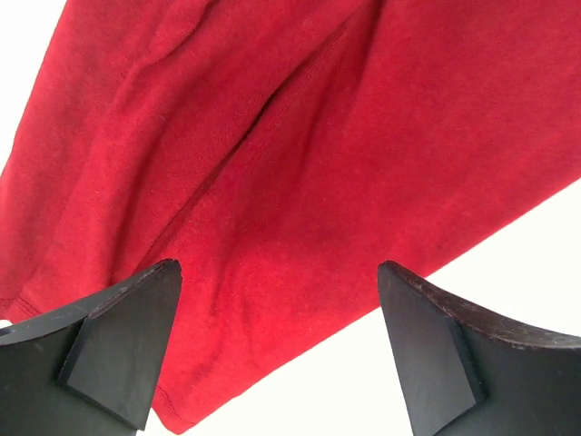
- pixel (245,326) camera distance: 222 millimeters.
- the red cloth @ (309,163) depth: 162 millimeters.
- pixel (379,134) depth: 150 millimeters.
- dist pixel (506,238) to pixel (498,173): 39 millimeters.
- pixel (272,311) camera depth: 212 millimeters.
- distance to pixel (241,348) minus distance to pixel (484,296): 42 millimeters.
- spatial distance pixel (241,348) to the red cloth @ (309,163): 138 millimeters.
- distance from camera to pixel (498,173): 148 millimeters.
